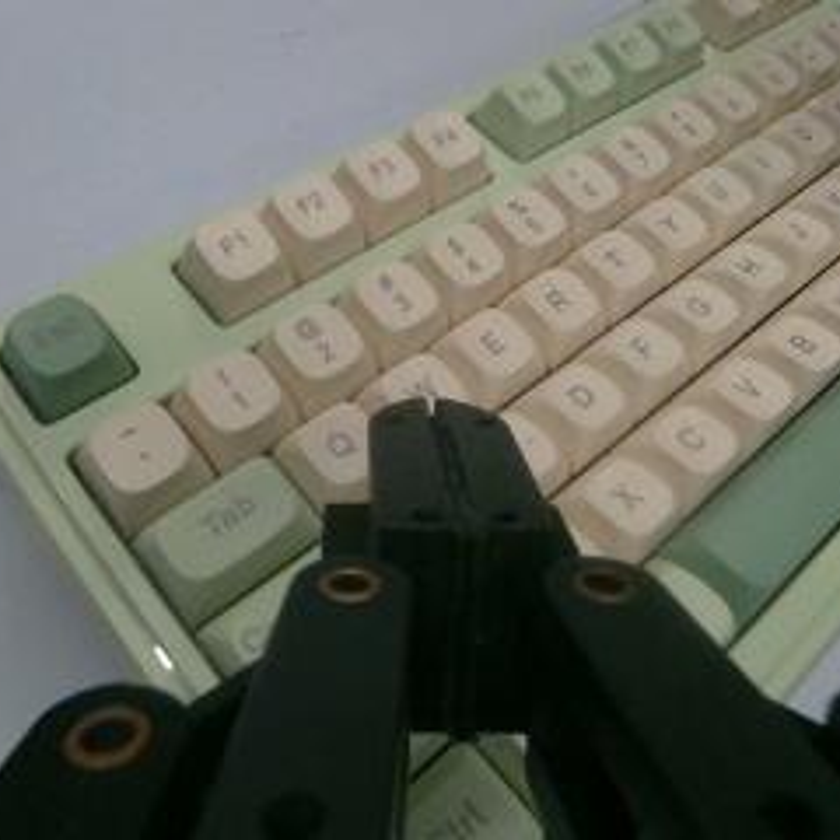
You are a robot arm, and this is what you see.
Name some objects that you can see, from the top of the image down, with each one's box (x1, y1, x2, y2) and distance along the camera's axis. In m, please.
black plastic part: [371, 399, 574, 738], 0.091 m
black plastic part: [196, 556, 410, 840], 0.060 m

